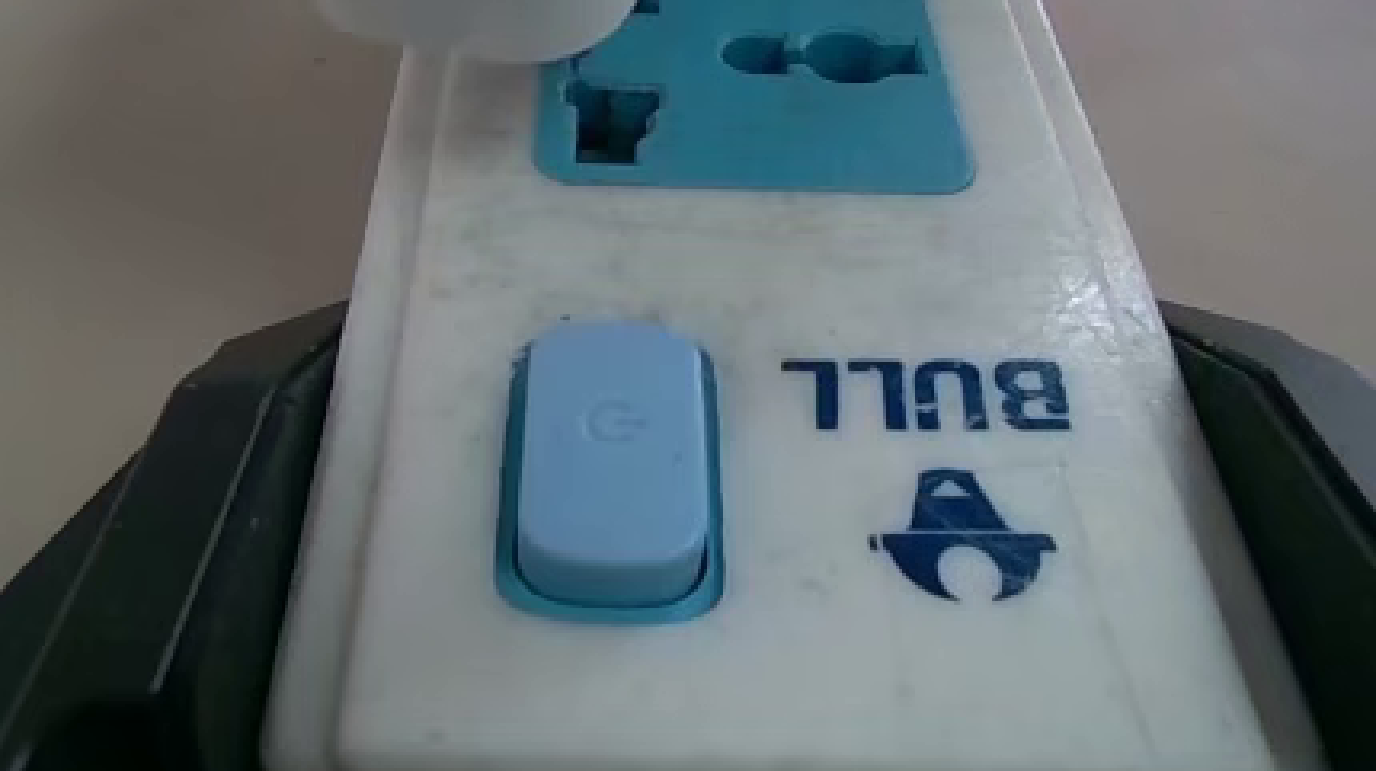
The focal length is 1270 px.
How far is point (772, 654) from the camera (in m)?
0.068
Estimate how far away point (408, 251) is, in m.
0.090
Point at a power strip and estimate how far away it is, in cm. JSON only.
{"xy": [968, 718], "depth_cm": 6.5}
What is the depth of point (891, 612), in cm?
6.9
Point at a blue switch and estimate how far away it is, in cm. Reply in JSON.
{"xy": [612, 491], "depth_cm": 7.0}
